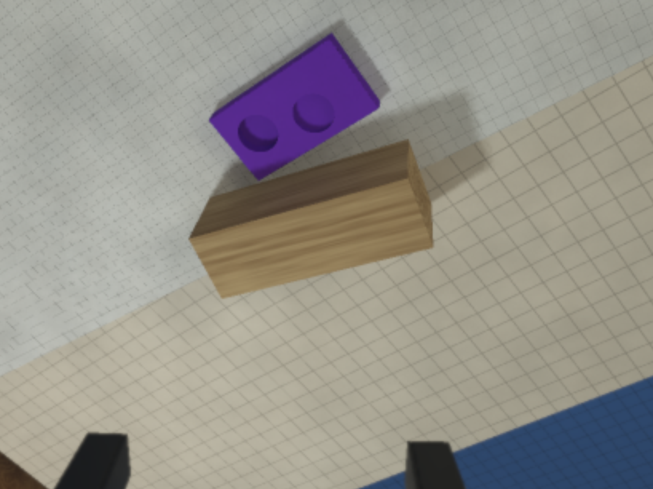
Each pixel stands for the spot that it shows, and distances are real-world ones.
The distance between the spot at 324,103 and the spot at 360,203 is 64 mm.
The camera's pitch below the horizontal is 55°.
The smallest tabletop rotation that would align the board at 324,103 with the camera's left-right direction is 35°.
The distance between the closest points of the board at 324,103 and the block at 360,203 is 6 mm.
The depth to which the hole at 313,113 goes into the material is 4 mm.
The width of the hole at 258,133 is 25 mm.
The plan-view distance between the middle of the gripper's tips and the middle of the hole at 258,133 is 70 mm.
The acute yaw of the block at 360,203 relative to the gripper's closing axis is 22°.
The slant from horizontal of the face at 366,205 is 0°.
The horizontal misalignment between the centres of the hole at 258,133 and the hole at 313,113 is 36 mm.
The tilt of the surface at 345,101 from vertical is 90°.
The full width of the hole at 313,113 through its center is 25 mm.
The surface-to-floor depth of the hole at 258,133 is 8 mm.
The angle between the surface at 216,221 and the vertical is 0°.
